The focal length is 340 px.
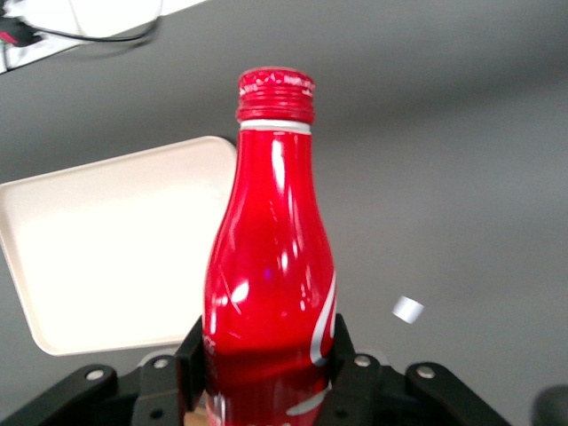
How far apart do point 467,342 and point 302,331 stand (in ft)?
1.284

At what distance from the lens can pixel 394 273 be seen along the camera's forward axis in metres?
0.420

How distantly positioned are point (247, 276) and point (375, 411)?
54 mm

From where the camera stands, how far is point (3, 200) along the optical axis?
487 millimetres

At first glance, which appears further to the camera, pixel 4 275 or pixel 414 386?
pixel 4 275

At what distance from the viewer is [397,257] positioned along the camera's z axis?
1.365 feet

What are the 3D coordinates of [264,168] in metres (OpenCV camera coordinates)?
(-0.008, -0.015, 0.115)

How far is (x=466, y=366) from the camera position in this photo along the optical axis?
423mm

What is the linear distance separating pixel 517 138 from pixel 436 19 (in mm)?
160

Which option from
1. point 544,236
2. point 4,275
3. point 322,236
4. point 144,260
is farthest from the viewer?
point 4,275

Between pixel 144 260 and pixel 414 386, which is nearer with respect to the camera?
pixel 414 386

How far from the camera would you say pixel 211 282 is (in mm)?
121

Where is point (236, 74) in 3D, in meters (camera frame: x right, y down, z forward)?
(-0.062, -0.169, 0.413)

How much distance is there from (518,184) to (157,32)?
465 millimetres

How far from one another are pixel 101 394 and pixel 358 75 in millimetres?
388

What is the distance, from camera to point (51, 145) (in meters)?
0.463

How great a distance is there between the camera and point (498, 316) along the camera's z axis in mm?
408

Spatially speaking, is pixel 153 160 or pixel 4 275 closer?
pixel 153 160

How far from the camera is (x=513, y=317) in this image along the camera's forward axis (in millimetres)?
406

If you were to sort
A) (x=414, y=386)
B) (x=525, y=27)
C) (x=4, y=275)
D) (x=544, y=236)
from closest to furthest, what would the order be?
(x=414, y=386)
(x=525, y=27)
(x=544, y=236)
(x=4, y=275)

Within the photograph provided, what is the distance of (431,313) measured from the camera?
0.420 m

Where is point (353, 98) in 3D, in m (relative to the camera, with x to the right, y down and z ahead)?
(0.076, -0.135, 0.397)

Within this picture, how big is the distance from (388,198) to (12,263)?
54.2cm
